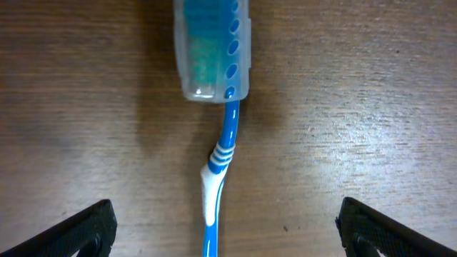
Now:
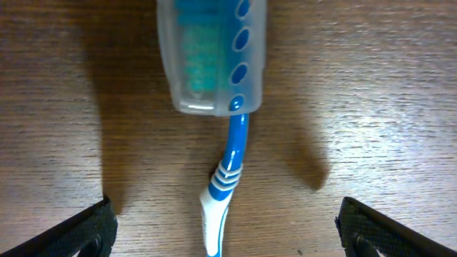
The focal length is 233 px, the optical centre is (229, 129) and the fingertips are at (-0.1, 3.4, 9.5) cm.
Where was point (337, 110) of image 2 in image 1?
[310, 102]
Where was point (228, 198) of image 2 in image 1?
[224, 172]
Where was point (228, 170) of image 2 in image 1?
[224, 148]
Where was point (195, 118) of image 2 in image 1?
[198, 107]
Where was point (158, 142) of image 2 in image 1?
[168, 127]
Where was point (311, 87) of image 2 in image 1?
[288, 84]
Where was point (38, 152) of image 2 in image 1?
[72, 134]
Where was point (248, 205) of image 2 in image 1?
[240, 183]
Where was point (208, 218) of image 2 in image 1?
[206, 190]
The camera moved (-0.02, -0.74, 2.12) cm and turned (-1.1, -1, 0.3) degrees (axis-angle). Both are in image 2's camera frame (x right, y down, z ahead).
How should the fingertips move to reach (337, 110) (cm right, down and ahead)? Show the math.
Same point in image 1: (310, 102)
Lens distortion: small
Without the rotation = (310, 102) rotated by (1.1, 1, -0.3) degrees = (315, 97)
Parallax in x = 315 − 337 = -22 px
Pixels from centre = 315 − 229 = 86 px
Depth = (focal length × move right − pixels from centre × move ahead) ÷ parallax = (233 × (-0.02) − 86 × 2.12) ÷ (-22) = (-4.66 − 182.32) ÷ (-22) = -186.98 ÷ (-22) = 8.5 cm
Right of the camera = (x − centre x) × depth ÷ focal length = (337 − 229) × 8.5 ÷ 233 = 3.9 cm
Down from the camera = (y − centre y) × depth ÷ focal length = (110 − 129) × 8.5 ÷ 233 = -0.7 cm
From the fingertips = (right, down, depth) − fingertips = (3.9, -0.7, 8.5) − (-0.1, 3.4, 9.5) = (4.0, -4.1, -1.0) cm
If I closed now, would that point be between the fingertips? no
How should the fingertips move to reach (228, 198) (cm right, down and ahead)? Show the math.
Same point in image 1: (224, 172)
Lens distortion: small
Without the rotation = (224, 172) rotated by (1.1, 1, -0.3) degrees = (228, 167)
Parallax in y = 167 − 198 = -31 px
Pixels from centre = 167 − 129 = 38 px
Depth = (focal length × move down − pixels from centre × move ahead) ÷ parallax = (233 × (-0.74) − 38 × 2.12) ÷ (-31) = (-172.42 − 80.56) ÷ (-31) = -252.98 ÷ (-31) = 8.2 cm
Right of the camera = (x − centre x) × depth ÷ focal length = (228 − 229) × 8.2 ÷ 233 = 0.0 cm
Down from the camera = (y − centre y) × depth ÷ focal length = (198 − 129) × 8.2 ÷ 233 = 2.4 cm
From the fingertips = (right, down, depth) − fingertips = (0.0, 2.4, 8.2) − (-0.1, 3.4, 9.5) = (0.1, -1.0, -1.3) cm
If I closed now, would that point be between the fingertips? maybe
